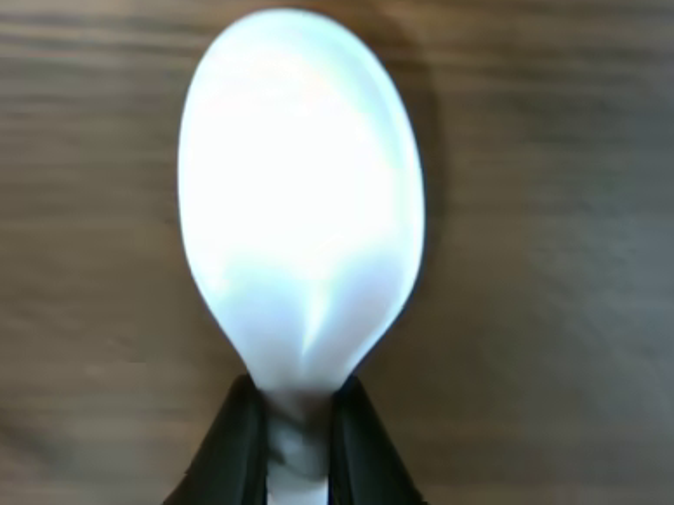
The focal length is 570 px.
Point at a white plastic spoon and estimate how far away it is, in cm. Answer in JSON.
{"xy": [299, 169], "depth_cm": 7.2}
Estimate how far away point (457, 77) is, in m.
0.08
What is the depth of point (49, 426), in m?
0.11
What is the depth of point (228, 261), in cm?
7.9
